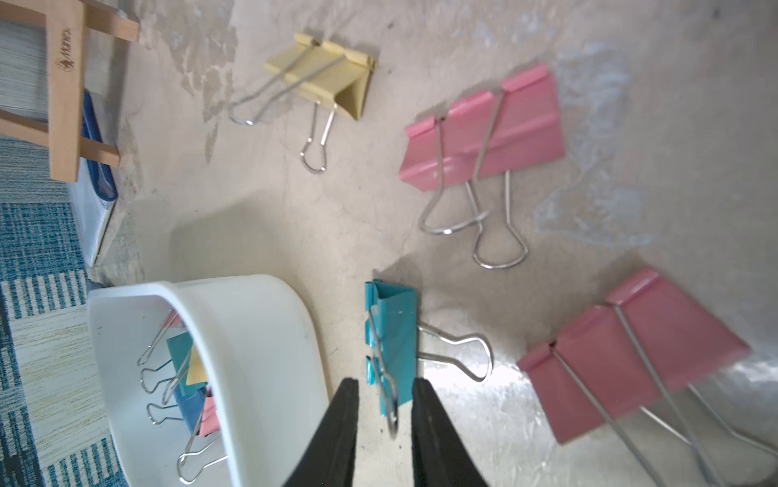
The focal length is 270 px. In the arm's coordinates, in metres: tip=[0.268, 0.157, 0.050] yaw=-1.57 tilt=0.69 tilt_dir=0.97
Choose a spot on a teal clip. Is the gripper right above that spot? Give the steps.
Teal clip: pixel (394, 337)
Going straight down, the gripper lands at: (433, 349)
Error right in the image ≈ -0.010 m
Error up in the image ≈ 0.010 m
Image right, in the arm's axes = (cos(yaw), sin(yaw)) = (cos(-1.57), sin(-1.57)) = (0.001, -1.000)
Image up, in the arm's axes = (-sin(yaw), cos(yaw)) = (1.000, 0.001)
Move = error right × image right + error up × image up = -0.010 × (0.001, -1.000) + 0.010 × (1.000, 0.001) = (0.010, 0.010) m
Target = tip + move = (0.268, 0.157) + (0.010, 0.010) = (0.278, 0.167) m
Distance to move = √(0.010² + 0.010²) = 0.014 m
Lined up (within 0.02 m)? 0.014 < 0.02, so yes
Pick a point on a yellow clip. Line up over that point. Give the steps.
Yellow clip: pixel (325, 76)
Going straight down, the gripper lands at: (433, 349)
Error right in the image ≈ -0.044 m
Error up in the image ≈ 0.116 m
Image right, in the arm's axes = (cos(yaw), sin(yaw)) = (cos(-1.57), sin(-1.57)) = (0.001, -1.000)
Image up, in the arm's axes = (-sin(yaw), cos(yaw)) = (1.000, 0.001)
Move = error right × image right + error up × image up = -0.044 × (0.001, -1.000) + 0.116 × (1.000, 0.001) = (0.116, 0.044) m
Target = tip + move = (0.268, 0.157) + (0.116, 0.044) = (0.384, 0.201) m
Distance to move = √(0.116² + 0.044²) = 0.124 m
Already lined up (within 0.02 m)? 0.124 ≥ 0.02, so no
